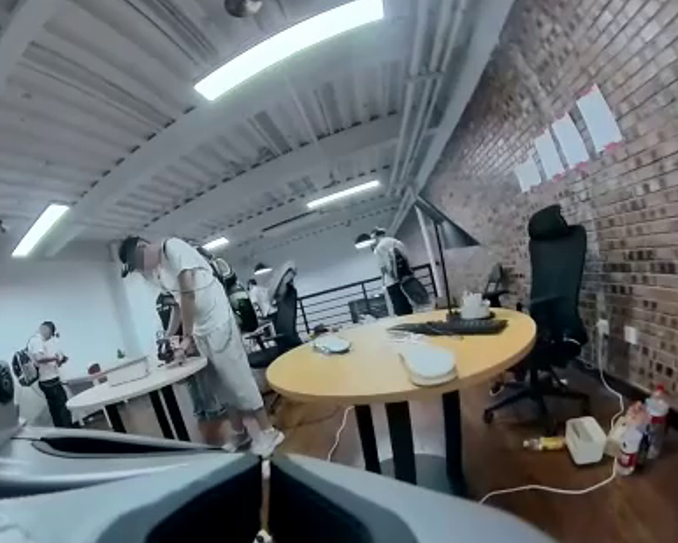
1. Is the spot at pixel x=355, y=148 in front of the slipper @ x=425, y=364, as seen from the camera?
no
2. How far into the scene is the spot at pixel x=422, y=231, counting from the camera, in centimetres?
581.8 centimetres
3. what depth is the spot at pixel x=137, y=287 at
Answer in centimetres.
428.1 centimetres
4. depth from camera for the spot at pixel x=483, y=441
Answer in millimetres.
1305 millimetres
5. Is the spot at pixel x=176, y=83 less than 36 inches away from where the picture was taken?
no
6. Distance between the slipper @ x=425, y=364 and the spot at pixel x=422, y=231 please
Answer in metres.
5.543 metres
